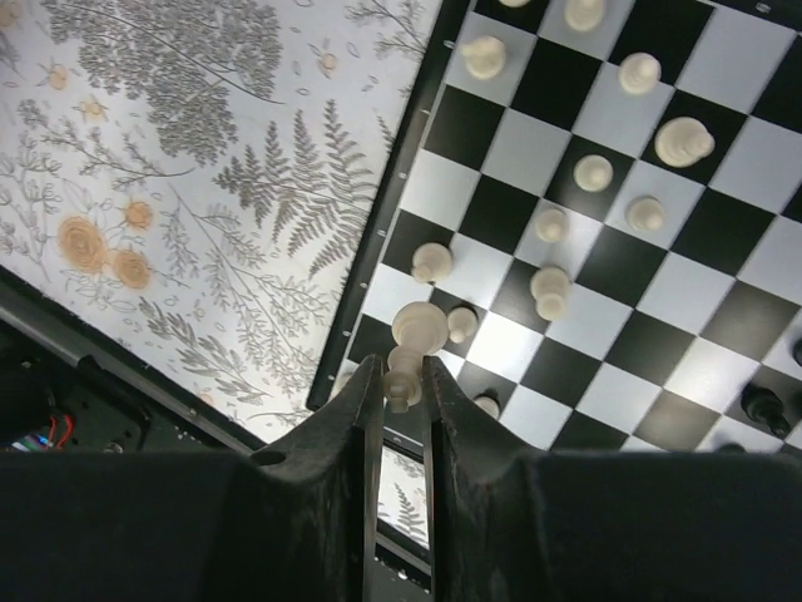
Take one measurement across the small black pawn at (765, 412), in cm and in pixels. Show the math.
True size ≈ 1.5 cm
Endpoints: (758, 423), (776, 397)
Size in the image = sqrt((776 - 758)^2 + (423 - 397)^2) = 32 px
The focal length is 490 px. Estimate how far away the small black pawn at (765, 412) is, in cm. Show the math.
Distance from the camera = focal length * true size / size in the image = 490 * 1.5 / 32 = 23.0 cm
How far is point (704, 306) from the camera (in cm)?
23.1
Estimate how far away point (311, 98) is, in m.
0.265
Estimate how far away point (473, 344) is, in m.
0.267
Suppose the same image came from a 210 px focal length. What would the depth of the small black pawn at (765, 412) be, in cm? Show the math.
Distance from the camera = focal length * true size / size in the image = 210 * 1.5 / 32 = 9.8 cm
